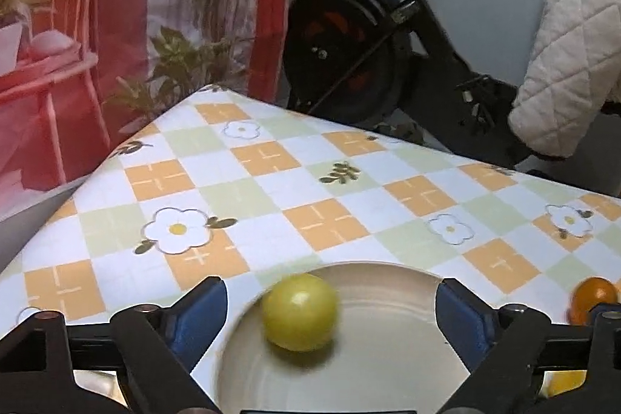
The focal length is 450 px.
Is the yellow-green round fruit seen at (301, 321) small enough across to fit a 3 inches opening?
A. Yes
B. No
Answer:
A
Between the quilted white cloth and the orange fruit seen at (592, 298), which is nearer the lens?
A. the quilted white cloth
B. the orange fruit
Answer:
B
Give me the range from the camera to the checked table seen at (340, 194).
A. 16.7 inches
B. 11.9 inches
Answer:
A
Work out whether the yellow-green round fruit seen at (301, 321) or the exercise bike is the more distant one.
A. the exercise bike
B. the yellow-green round fruit
Answer:
A
If I drew a straight line from the yellow-green round fruit seen at (301, 321) to the beige plate seen at (389, 376), how long would it be?
A. 4.8 inches
B. 8.3 inches
C. 2.7 inches
Answer:
C
Tell me the distance from the viewpoint to the beige plate.
A. 5.3 inches
B. 2.7 inches
C. 1.4 inches
D. 10.3 inches
Answer:
D
